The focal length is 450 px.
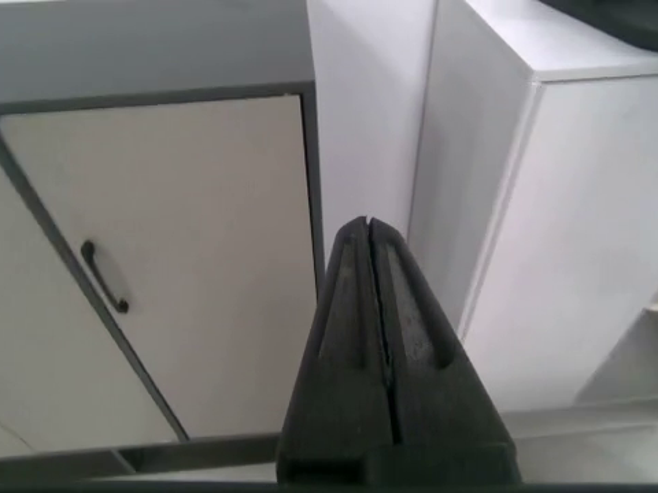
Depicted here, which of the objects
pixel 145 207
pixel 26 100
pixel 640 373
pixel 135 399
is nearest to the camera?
pixel 26 100

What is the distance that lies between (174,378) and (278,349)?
161 mm

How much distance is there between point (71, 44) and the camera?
43.2cm

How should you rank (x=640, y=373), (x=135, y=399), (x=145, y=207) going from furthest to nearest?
(x=640, y=373) → (x=135, y=399) → (x=145, y=207)

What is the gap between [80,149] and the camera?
38.2cm

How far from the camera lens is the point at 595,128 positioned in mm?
387

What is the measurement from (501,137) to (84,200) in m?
0.39

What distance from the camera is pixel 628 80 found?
1.179ft

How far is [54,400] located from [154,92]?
0.52m

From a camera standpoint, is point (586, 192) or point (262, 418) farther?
point (262, 418)

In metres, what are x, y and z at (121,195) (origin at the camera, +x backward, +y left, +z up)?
(-0.416, 0.193, 0.048)

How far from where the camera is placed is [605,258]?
0.51 metres

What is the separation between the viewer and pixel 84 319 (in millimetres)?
528

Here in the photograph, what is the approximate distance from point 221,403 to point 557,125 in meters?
0.60

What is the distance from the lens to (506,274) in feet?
1.69

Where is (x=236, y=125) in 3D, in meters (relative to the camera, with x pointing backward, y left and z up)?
(-0.381, 0.078, 0.103)

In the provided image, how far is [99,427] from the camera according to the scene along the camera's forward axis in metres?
0.72

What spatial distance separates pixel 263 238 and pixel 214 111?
0.479ft

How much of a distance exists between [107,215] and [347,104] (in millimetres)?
365

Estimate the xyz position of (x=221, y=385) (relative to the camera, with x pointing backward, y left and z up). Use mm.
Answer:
(-667, 161, -209)

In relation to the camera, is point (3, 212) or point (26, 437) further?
point (26, 437)

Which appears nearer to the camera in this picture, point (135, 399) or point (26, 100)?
point (26, 100)

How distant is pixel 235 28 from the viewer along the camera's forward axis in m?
0.45
